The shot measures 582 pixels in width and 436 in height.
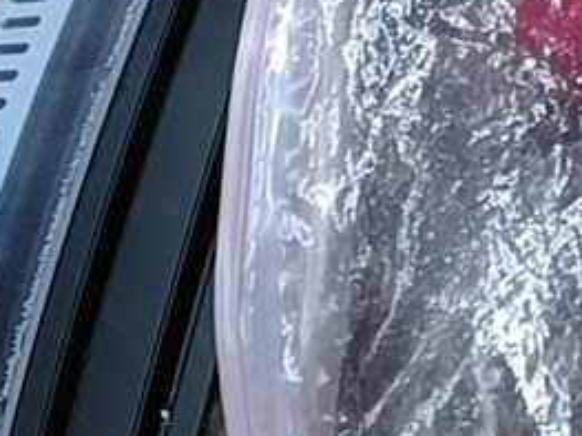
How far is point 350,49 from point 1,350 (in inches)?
5.21

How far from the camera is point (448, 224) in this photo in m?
0.187

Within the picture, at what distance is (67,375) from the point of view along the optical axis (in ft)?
0.669

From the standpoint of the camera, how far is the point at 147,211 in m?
0.214

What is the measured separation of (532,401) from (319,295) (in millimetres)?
57

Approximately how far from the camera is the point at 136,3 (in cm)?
24.1

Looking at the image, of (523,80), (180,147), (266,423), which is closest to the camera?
(266,423)

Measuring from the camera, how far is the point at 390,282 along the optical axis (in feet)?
0.609

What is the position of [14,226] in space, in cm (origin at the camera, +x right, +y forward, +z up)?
(-8.5, 22.4, -0.1)

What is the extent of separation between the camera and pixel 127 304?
205 mm

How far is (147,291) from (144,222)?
20 millimetres

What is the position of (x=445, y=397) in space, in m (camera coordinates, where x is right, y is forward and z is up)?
(0.037, 0.172, -0.042)

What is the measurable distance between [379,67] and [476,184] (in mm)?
43

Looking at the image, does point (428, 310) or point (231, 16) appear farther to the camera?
point (231, 16)

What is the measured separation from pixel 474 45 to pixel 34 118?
0.454ft

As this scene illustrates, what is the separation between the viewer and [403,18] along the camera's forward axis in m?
0.211

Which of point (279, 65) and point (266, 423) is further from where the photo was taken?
point (279, 65)

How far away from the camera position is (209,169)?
0.212 metres

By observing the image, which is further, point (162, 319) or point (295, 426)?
point (162, 319)

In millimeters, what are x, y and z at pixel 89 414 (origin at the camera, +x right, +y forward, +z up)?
(-55, 197, -53)

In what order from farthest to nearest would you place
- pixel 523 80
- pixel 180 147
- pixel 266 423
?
pixel 180 147 > pixel 523 80 > pixel 266 423

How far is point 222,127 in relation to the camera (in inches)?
8.52

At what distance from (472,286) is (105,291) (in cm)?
10.3
